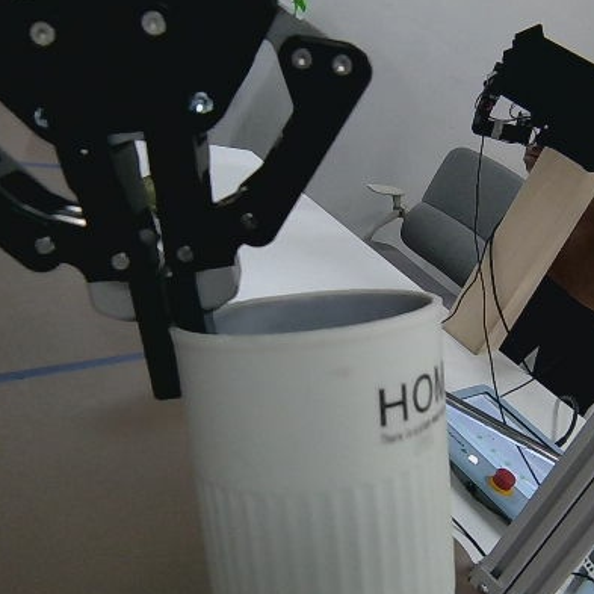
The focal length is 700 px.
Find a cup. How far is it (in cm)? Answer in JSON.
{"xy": [315, 390], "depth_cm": 19.3}
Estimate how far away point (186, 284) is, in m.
0.213
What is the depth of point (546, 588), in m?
0.594
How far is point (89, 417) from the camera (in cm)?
59.7
